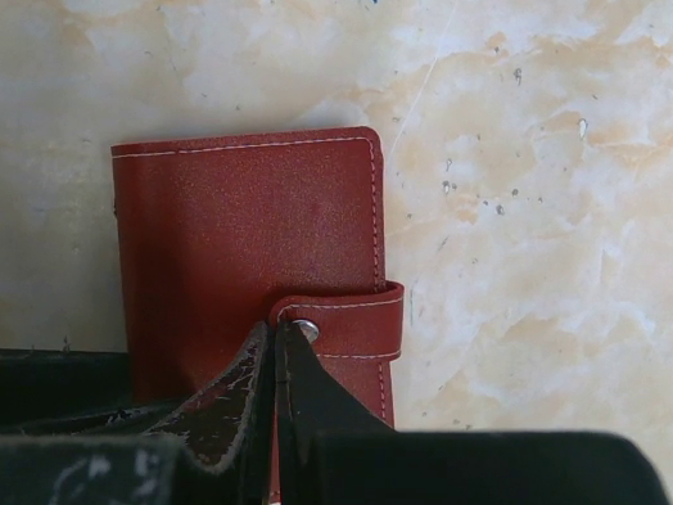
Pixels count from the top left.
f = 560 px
Operator: delta depth the spot at pixel (159, 347) vs the spot at pixel (272, 386)? Use a full sentence.
Robot: The difference in camera distance, the spot at pixel (159, 347) minus the spot at pixel (272, 386), is 1.8 inches.
Operator: Which is nearest the camera out of the spot at pixel (193, 125) and the spot at pixel (582, 43)? Use a full sentence.
Robot: Comparing the spot at pixel (193, 125) with the spot at pixel (582, 43), the nearer to the camera is the spot at pixel (193, 125).
Operator: In this picture, how far from the camera is the spot at pixel (416, 264)? Tell me briefly.
Robot: The spot at pixel (416, 264) sits 7.1 inches from the camera.
Operator: Depth of the spot at pixel (498, 147) from the viewer? Use a full sentence.
Robot: The spot at pixel (498, 147) is at a depth of 7.2 inches.
